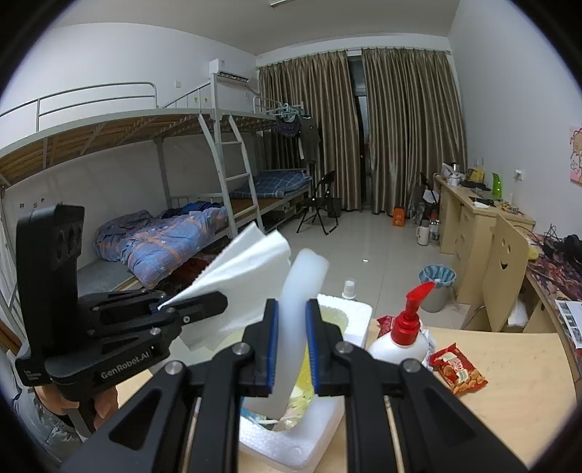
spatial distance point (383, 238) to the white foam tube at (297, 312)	2.61 meters.
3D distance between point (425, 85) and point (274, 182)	2.78 meters.
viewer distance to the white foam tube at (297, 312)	0.12 meters.
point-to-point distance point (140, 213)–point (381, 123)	3.26 meters.
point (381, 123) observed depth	2.71 meters.
